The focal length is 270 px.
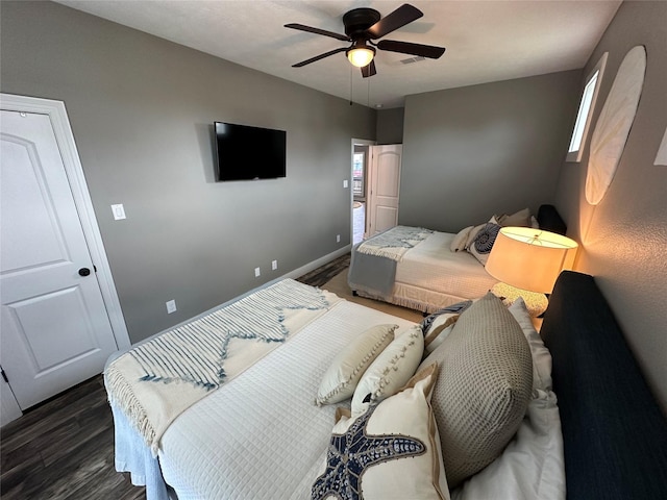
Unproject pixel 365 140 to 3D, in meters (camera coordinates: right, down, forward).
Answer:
(0.57, -1.99, 4.84)

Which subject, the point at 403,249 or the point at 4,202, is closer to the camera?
the point at 4,202

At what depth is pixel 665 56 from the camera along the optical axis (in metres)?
0.96

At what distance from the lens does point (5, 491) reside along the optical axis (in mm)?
1382

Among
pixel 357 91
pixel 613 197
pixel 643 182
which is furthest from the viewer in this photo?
pixel 357 91

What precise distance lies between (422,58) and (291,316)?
8.58ft

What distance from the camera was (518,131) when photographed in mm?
3385

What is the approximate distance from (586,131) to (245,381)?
292 centimetres

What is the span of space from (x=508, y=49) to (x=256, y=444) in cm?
338

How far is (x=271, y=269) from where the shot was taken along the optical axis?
3529mm

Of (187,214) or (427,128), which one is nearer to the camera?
(187,214)

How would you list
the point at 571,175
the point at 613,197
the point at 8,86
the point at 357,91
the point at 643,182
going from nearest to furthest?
the point at 643,182 < the point at 613,197 < the point at 8,86 < the point at 571,175 < the point at 357,91

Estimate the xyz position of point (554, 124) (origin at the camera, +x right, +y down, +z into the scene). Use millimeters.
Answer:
(2611, -1481, 3162)

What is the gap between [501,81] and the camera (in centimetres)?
333

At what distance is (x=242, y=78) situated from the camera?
2748 mm

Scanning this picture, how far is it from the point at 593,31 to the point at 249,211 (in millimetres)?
3364

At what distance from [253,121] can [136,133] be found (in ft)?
3.87

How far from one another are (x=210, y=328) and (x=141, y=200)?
134 cm

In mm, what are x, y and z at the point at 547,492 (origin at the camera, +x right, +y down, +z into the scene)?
(492, 557, 616)

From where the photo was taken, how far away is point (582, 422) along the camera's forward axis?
0.65 meters

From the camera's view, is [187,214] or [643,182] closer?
[643,182]

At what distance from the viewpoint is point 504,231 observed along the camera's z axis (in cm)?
181

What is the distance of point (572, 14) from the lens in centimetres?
179
